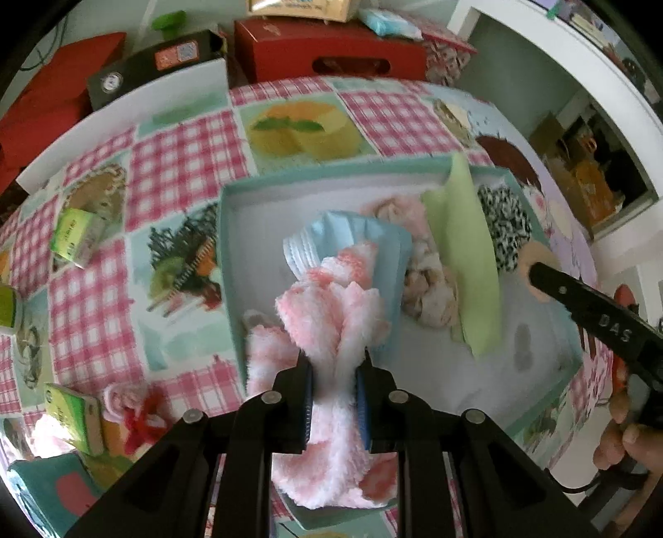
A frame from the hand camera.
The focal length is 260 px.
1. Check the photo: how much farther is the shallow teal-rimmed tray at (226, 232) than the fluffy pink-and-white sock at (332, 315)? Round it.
4 centimetres
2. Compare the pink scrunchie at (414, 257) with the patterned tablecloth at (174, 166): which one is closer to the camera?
the pink scrunchie
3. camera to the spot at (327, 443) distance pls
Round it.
10 centimetres
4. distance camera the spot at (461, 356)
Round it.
17 centimetres
